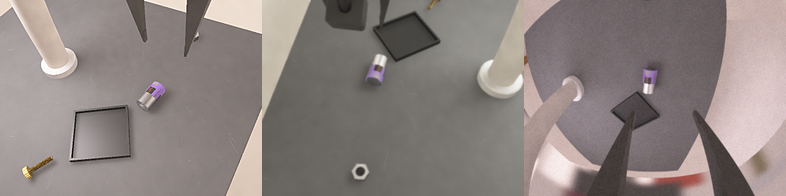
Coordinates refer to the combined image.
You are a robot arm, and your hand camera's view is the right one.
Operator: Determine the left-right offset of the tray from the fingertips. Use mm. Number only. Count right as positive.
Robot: -56
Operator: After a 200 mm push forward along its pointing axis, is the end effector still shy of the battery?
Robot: no
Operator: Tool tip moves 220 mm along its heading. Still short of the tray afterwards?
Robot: no
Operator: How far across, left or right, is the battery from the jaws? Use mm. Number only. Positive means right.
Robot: -25
